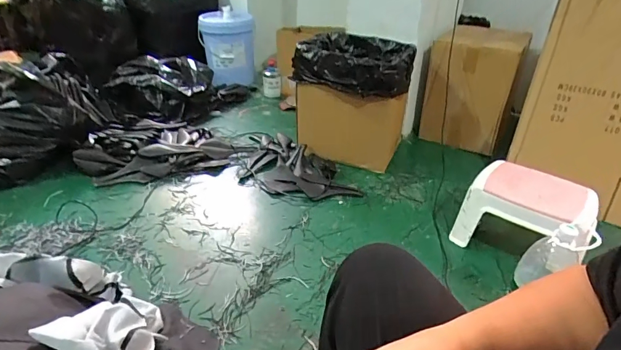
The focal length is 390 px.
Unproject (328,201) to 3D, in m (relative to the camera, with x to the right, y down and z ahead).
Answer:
(0.058, 0.087, 1.288)

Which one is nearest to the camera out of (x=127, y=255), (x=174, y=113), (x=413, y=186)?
(x=127, y=255)

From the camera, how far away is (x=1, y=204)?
4.035 ft

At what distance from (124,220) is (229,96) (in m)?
0.900

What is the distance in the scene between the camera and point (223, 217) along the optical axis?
3.927 feet

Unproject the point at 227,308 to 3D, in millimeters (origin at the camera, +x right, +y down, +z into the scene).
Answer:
(-201, 322, 934)

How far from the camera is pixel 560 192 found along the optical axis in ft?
3.301

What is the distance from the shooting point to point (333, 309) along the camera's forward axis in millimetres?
459

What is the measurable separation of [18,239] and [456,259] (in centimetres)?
123.4

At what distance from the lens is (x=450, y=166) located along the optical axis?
4.916ft

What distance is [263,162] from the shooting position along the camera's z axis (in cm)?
147.5

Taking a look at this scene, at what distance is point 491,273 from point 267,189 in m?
0.731

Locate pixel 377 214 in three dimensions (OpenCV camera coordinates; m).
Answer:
(0.213, 0.123, 1.221)

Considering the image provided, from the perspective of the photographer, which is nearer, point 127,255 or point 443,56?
point 127,255

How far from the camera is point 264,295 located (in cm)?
96.6

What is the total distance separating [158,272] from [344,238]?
1.704ft

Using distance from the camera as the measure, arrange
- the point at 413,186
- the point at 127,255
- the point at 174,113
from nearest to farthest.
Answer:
the point at 127,255
the point at 413,186
the point at 174,113

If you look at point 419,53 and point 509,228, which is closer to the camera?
point 509,228

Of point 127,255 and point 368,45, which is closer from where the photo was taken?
point 127,255

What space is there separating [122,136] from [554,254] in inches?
52.69

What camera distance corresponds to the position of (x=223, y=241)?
112.6 centimetres

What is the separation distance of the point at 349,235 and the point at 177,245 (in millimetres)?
497

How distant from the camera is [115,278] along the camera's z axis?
956 millimetres
